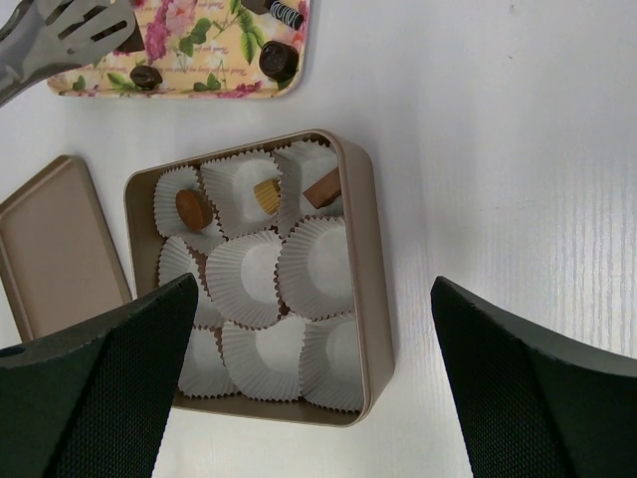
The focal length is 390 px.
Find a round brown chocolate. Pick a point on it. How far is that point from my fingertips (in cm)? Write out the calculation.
Where the fingertips would meet: at (312, 285), depth ~ 14.9 cm
Round brown chocolate: at (193, 206), depth ~ 32.1 cm
Ahead = object depth - fingertip depth = 32.1 - 14.9 = 17.2 cm
Right of the fingertips ~ -10.1 cm
Down from the fingertips ~ -4.4 cm
Total distance = sqrt(ahead**2 + right**2 + down**2) = sqrt(17.2**2 + (-10.1)**2 + (-4.4)**2) = 20.4 cm
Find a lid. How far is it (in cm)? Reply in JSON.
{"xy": [63, 278], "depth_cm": 43.1}
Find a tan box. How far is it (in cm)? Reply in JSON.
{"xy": [354, 164], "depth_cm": 24.2}
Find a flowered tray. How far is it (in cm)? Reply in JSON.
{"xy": [204, 44], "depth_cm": 32.5}
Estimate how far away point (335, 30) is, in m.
0.280
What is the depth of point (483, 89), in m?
0.244
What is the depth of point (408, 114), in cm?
26.4
